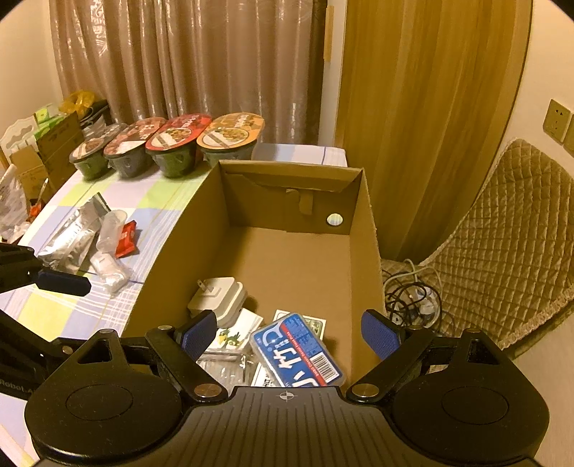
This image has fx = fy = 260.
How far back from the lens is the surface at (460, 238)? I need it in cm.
Around 65.3 centimeters.
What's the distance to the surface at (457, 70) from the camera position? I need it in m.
Roughly 0.427 meters from the viewpoint.
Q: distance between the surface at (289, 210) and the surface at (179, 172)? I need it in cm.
29.0 centimeters
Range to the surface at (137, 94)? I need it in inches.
Roughly 46.7 inches from the viewpoint.
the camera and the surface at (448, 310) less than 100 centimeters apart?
Yes
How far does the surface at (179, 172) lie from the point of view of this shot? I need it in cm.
The depth is 53.2 centimeters.
